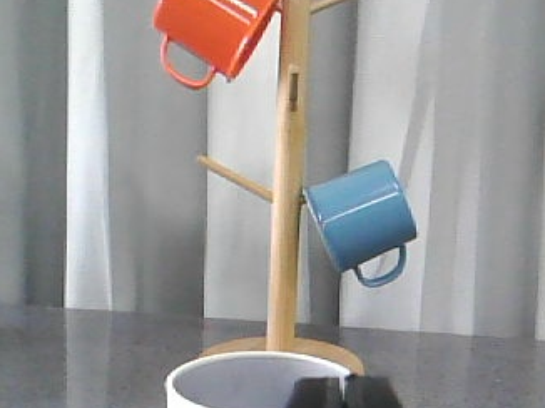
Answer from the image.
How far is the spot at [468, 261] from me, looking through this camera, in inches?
I'd estimate 29.1 in.
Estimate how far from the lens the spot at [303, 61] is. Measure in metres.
The depth is 0.583 m.
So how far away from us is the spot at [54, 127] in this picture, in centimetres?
It's 81.6 cm away.
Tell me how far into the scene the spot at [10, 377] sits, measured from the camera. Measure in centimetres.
Close to 60.3 cm.
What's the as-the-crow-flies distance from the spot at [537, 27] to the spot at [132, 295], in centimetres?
approx 45.3 cm
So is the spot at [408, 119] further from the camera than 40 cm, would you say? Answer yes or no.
Yes.
